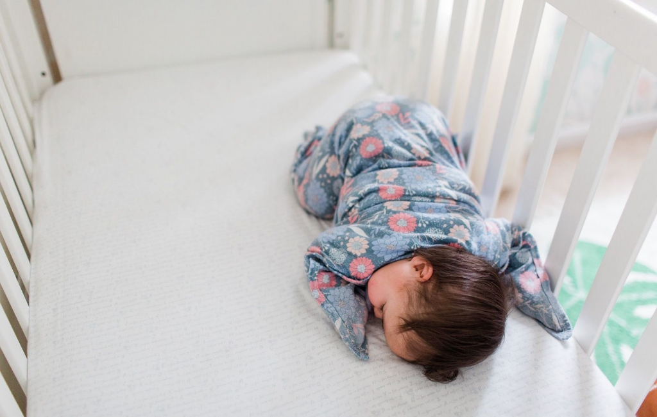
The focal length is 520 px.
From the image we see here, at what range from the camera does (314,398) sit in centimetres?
82

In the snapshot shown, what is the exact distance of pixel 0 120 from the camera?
1049mm

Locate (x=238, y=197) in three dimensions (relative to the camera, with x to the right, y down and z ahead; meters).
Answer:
(-0.21, -0.03, 1.22)

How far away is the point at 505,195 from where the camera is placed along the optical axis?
192 centimetres

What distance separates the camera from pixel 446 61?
1.27 m

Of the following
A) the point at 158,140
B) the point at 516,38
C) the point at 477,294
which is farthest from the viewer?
the point at 158,140

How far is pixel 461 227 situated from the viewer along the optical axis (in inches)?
38.0

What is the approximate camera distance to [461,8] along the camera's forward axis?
1183 mm

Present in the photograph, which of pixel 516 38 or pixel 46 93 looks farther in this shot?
pixel 46 93

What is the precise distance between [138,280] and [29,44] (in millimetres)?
853

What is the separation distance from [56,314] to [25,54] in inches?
32.9

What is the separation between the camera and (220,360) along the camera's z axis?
0.88 metres

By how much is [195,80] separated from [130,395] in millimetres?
1031

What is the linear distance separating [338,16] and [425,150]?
0.82 meters

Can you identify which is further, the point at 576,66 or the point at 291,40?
the point at 291,40

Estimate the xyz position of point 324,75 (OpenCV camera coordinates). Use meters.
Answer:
(-0.01, -0.42, 1.63)

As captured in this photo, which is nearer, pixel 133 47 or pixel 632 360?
pixel 632 360

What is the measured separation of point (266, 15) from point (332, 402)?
126cm

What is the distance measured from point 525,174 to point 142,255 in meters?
0.80

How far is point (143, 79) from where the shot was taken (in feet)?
5.14

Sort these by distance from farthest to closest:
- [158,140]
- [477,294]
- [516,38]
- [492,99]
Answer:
[492,99] > [158,140] > [516,38] > [477,294]

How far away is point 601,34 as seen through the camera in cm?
81

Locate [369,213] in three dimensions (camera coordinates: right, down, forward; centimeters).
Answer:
(8, 1, 101)
